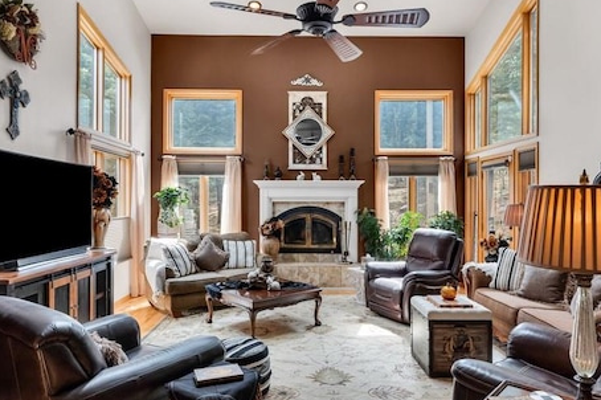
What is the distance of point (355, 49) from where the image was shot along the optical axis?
186 inches

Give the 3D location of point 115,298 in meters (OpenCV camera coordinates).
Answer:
(-2.49, 1.34, 6.10)

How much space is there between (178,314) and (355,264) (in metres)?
3.04

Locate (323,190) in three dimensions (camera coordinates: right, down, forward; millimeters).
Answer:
(399, -165, 7469)

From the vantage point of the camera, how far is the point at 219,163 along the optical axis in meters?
7.74

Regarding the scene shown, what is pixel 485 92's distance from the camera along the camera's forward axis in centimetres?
690

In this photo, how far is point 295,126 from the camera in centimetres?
766

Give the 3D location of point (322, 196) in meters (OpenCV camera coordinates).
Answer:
(0.38, -0.05, 7.48)

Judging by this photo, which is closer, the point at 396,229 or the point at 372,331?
the point at 372,331

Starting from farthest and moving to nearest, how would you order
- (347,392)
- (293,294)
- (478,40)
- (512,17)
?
(478,40), (512,17), (293,294), (347,392)

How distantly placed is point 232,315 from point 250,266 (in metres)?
1.16

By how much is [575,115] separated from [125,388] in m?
4.51

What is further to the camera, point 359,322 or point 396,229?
point 396,229

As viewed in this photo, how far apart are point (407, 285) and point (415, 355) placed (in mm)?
1129

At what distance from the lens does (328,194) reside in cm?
748

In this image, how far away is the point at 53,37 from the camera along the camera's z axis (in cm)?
427

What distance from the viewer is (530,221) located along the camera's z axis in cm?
144

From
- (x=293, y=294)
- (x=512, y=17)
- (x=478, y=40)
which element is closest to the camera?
(x=293, y=294)

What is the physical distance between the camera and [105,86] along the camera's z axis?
238 inches

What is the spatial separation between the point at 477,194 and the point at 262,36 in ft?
14.7

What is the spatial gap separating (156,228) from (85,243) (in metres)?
3.43

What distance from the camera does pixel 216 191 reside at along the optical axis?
308 inches

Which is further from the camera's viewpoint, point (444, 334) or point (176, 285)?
point (176, 285)
